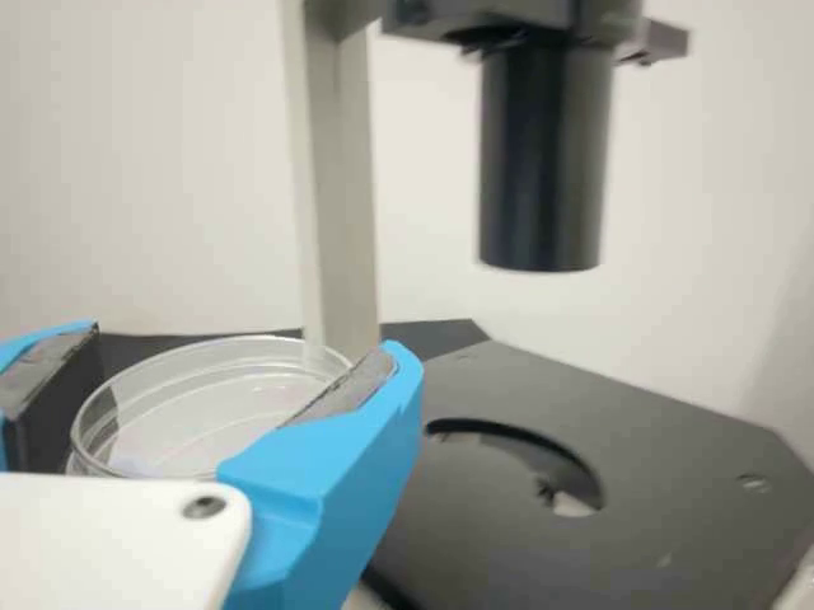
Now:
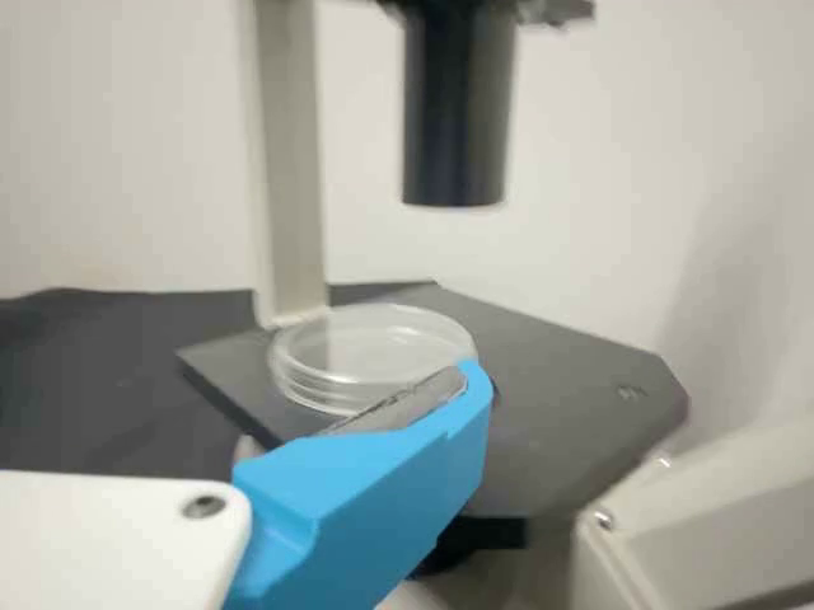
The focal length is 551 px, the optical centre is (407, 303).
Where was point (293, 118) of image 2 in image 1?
[345, 164]
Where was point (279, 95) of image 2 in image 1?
[330, 140]
